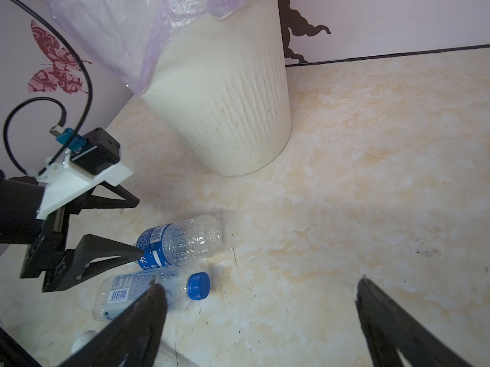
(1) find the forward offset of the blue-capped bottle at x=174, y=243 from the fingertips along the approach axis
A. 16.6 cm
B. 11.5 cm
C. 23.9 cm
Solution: A. 16.6 cm
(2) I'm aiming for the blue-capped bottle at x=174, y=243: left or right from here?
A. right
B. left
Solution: B. left
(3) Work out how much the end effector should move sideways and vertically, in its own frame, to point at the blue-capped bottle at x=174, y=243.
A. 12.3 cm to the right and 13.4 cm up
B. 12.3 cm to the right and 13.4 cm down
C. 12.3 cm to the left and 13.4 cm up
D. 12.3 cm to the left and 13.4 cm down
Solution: D. 12.3 cm to the left and 13.4 cm down
